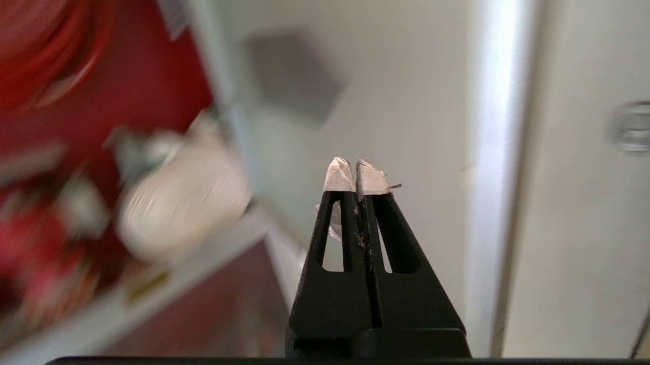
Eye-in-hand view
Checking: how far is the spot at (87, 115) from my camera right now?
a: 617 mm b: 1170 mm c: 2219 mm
a
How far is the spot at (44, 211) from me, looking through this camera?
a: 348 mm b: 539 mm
b
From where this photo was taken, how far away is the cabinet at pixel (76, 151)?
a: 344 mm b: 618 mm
b
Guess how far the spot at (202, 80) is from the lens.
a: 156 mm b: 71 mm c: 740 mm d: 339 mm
c
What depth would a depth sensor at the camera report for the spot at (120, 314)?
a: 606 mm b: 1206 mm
a
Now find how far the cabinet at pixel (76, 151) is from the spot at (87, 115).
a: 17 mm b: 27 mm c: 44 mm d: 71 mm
d
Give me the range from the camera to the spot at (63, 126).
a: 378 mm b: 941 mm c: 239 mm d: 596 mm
d
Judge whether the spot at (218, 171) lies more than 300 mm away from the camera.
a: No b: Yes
b
